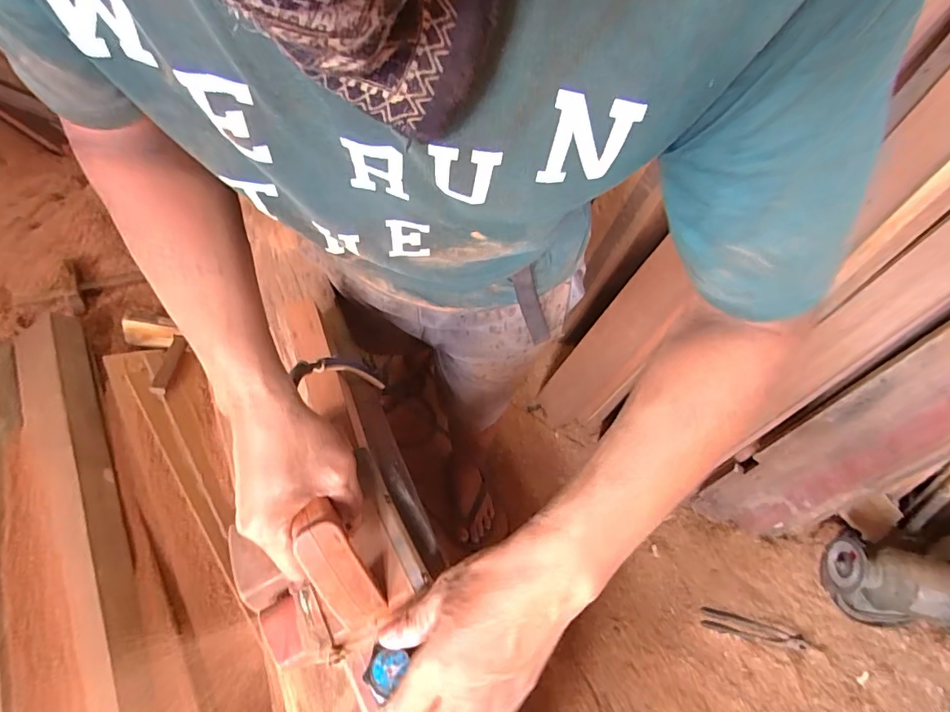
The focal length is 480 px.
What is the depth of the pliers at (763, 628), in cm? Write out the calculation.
Opposite edges: (702, 617), (815, 647)
True span across the view ~ 27.1 cm
Span in pixels = sqrt((815 - 702)**2 + (647 - 617)**2) = 117 px
Distance from the camera = focal length * true span / span in pixels = 480 * 27.1 / 117 = 111.2 cm
